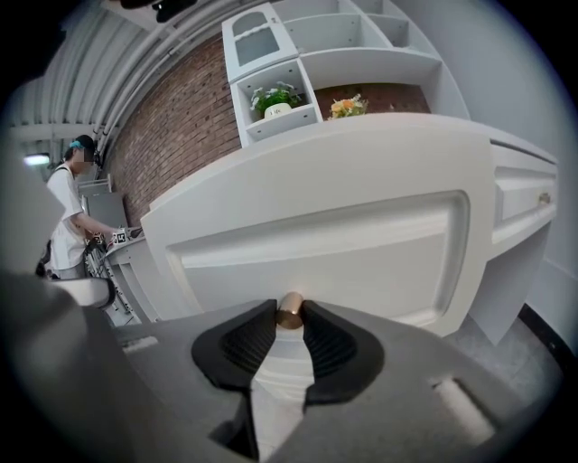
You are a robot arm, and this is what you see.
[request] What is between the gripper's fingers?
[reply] A small brass-colored knob
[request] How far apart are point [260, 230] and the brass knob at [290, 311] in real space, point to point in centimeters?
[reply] 6.4 centimeters
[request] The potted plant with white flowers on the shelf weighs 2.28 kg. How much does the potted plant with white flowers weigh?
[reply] 2.28 kg
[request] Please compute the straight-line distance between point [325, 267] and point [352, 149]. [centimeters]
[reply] 8.1 centimeters
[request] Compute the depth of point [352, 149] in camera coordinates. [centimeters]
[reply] 7.1 centimeters
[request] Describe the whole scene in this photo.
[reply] A gripper with black fingers is at the front of a white piece of furniture with a recessed panel. Above it are white shelves with potted plants or flowers, next to a brick-patterned wall. On the left, a person in a white shirt and dark cap stands by a counter under a pale ceiling with beams and pipes.
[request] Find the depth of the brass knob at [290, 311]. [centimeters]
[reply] 9.0 centimeters
